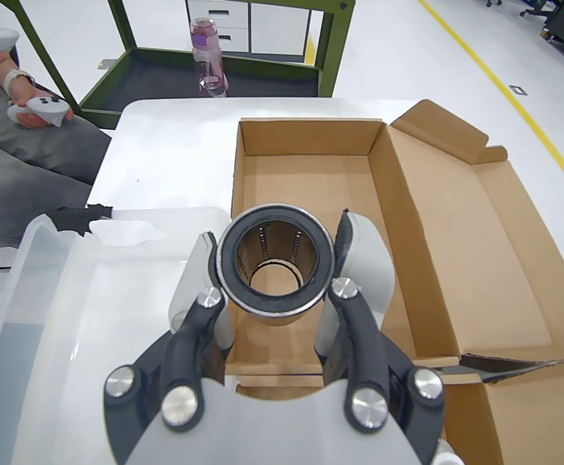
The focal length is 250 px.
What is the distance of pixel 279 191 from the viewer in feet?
1.245

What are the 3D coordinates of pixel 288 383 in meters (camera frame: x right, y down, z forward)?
(0.004, 0.125, 0.205)

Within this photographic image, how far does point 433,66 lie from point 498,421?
231.5 cm

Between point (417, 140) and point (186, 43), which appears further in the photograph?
point (186, 43)

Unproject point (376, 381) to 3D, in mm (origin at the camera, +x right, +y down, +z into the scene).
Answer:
(24, 38, 62)

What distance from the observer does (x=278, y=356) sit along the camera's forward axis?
27.3 centimetres

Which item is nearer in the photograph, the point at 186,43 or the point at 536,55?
the point at 186,43

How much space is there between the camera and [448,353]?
228mm

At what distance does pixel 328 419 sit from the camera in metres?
0.056

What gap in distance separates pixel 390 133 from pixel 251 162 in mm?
212

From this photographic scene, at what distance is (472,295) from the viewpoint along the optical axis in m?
0.259

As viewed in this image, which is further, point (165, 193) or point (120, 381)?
point (165, 193)

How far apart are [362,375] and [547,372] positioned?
342 millimetres

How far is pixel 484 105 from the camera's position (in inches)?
62.39

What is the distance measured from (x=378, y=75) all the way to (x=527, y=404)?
1967mm

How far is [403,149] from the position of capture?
0.348 meters

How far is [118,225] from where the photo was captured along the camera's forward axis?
0.259 m
